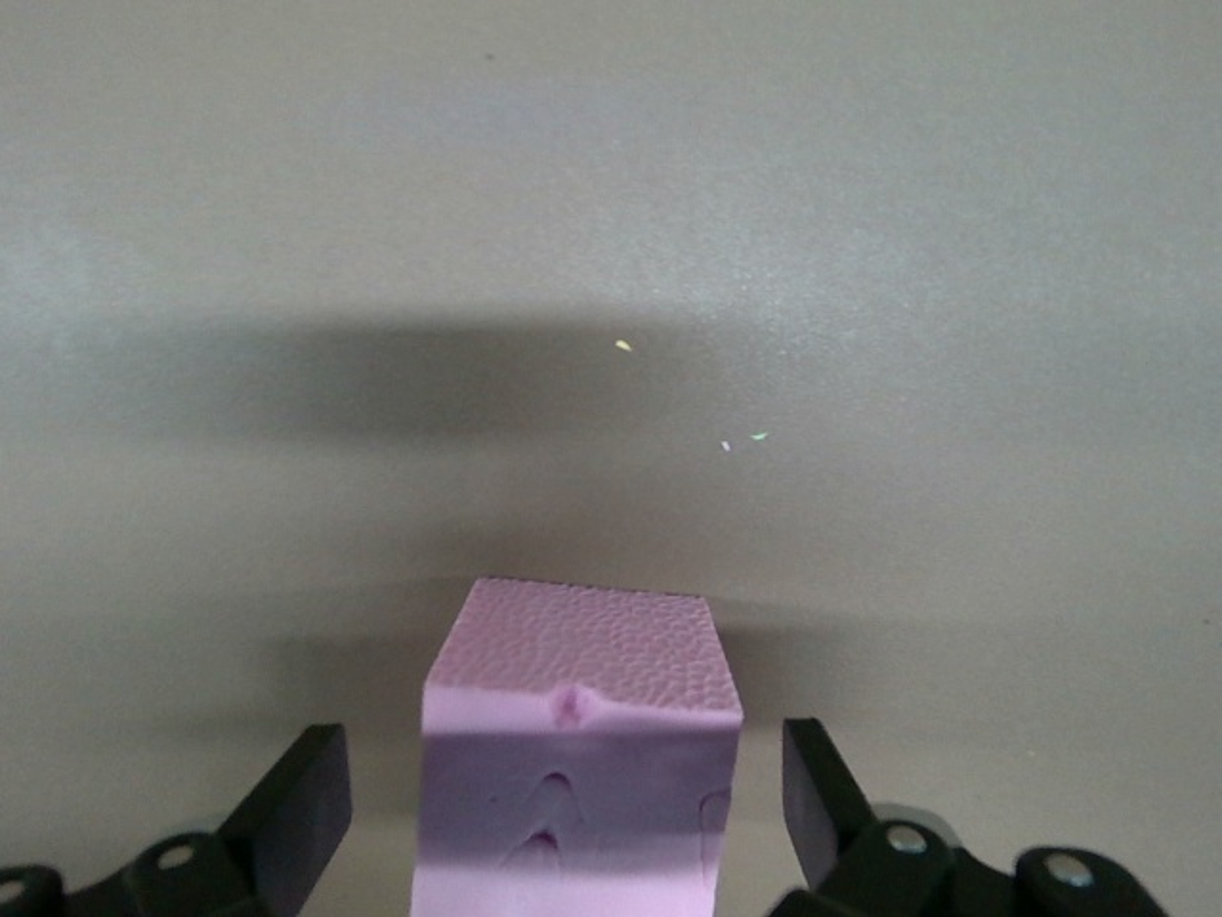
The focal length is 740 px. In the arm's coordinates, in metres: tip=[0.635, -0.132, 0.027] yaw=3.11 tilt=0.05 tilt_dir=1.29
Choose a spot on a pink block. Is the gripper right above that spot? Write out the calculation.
Pink block: at (577, 755)
Where the gripper would land: (566, 730)
Error right in the picture ≈ 0.004 m
Error up in the picture ≈ 0.007 m (measured in the arm's xy plane; from this camera angle, the point appears below the landing spot)
Picture right, in the arm's axes = (cos(yaw), sin(yaw)) = (cos(3.11), sin(3.11)) = (-1.000, 0.032)
Picture up, in the arm's axes = (-sin(yaw), cos(yaw)) = (-0.032, -1.000)
Move = error right × picture right + error up × picture up = 0.004 × (-1.000, 0.032) + 0.007 × (-0.032, -1.000) = (-0.004, -0.007) m
New position = tip + move = (0.635, -0.132) + (-0.004, -0.007) = (0.631, -0.139) m
Distance to move = √((-0.004)² + (-0.007)²) = 0.008 m
Lined up (within 0.02 m)? 0.008 < 0.02, so yes
